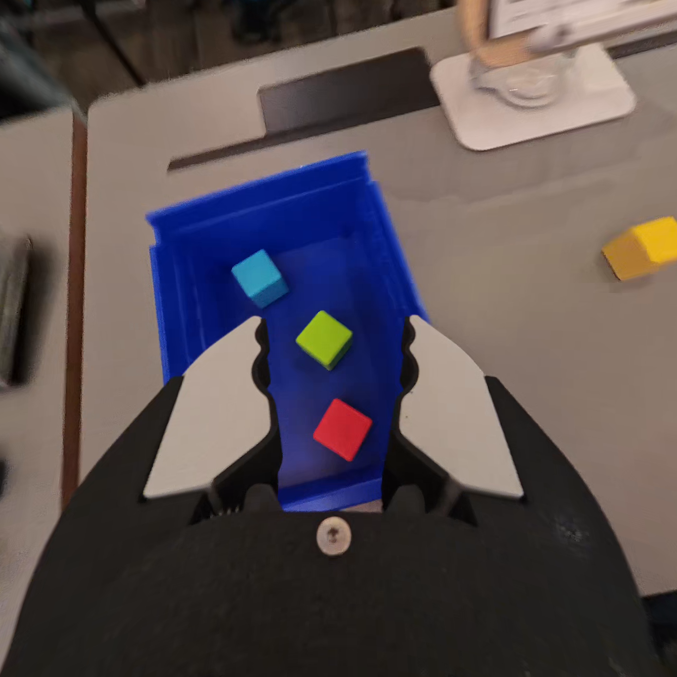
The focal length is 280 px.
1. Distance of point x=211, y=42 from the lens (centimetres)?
150.7 centimetres
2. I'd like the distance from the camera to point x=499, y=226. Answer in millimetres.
341 millimetres
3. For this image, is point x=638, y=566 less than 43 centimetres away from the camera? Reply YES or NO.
YES
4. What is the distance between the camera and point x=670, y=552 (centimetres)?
25.0 centimetres
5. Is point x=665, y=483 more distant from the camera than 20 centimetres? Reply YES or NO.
YES
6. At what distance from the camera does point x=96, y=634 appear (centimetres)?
3.9 centimetres
